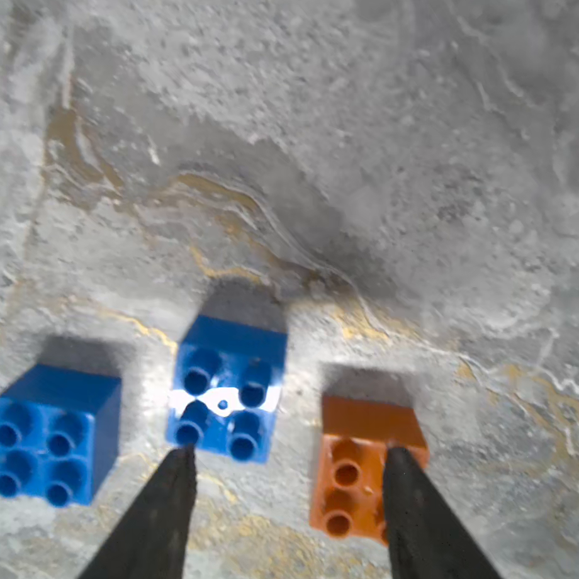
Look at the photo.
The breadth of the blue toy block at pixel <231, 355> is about three centimetres.
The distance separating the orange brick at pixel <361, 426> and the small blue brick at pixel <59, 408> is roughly nine centimetres.
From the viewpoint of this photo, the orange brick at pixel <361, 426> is thirteen centimetres away.
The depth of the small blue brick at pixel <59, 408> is thirteen centimetres.
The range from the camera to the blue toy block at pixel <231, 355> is twelve centimetres.
